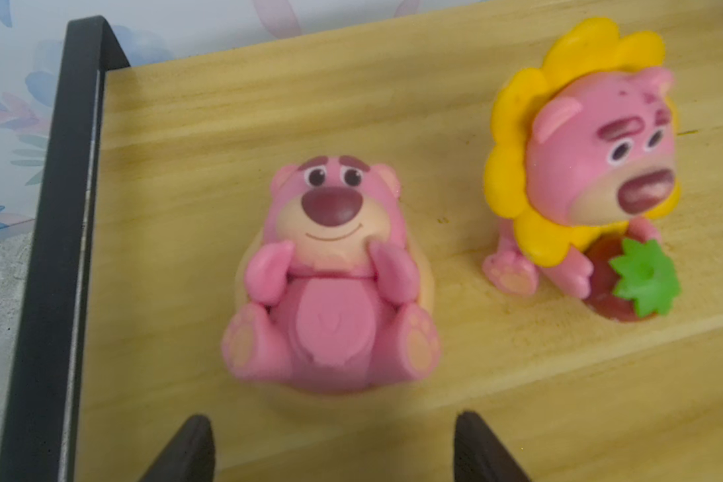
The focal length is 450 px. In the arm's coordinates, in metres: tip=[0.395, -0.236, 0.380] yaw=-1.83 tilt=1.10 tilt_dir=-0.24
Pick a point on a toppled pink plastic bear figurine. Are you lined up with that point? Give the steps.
Toppled pink plastic bear figurine: at (579, 172)
Where the gripper would land if lowered vertically: (332, 454)
Error right in the picture ≈ 0.057 m
Error up in the picture ≈ 0.044 m
Picture right, in the arm's axes = (cos(yaw), sin(yaw)) = (cos(-1.83), sin(-1.83)) = (-0.256, -0.967)
Picture up, in the arm's axes = (-sin(yaw), cos(yaw)) = (0.967, -0.256)
Move = error right × picture right + error up × picture up = 0.057 × (-0.256, -0.967) + 0.044 × (0.967, -0.256) = (0.028, -0.066) m
Target = tip + move = (0.395, -0.236) + (0.028, -0.066) = (0.423, -0.302) m
Length of the move = √(0.028² + (-0.066)²) = 0.072 m
Lined up (within 0.02 m)? 0.072 ≥ 0.02, so no
